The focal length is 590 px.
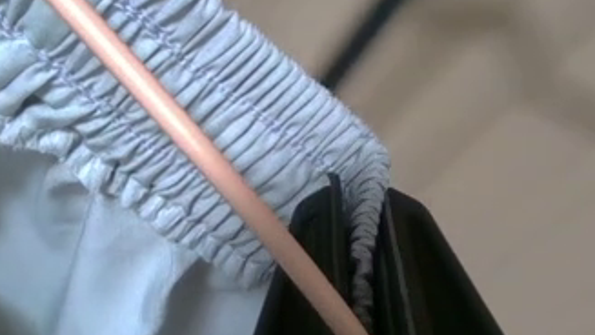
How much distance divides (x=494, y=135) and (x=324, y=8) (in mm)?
261

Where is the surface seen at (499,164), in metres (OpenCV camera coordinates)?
(0.266, -0.002, 0.773)

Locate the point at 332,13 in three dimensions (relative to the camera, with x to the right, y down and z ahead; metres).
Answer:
(0.041, -0.175, 0.706)

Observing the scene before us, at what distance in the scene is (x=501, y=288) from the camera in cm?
90.9

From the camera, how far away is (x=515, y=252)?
0.871 metres

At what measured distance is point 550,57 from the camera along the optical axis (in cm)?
66.5

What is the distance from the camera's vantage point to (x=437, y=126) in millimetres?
759

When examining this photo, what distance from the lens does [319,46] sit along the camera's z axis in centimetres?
73.7

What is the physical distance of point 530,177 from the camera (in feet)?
2.539

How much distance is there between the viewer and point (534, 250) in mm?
859

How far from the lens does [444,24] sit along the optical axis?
26.49 inches

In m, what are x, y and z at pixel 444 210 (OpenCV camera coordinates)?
(0.215, 0.063, 0.853)

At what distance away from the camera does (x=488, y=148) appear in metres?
0.760

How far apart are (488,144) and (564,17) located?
0.183 meters
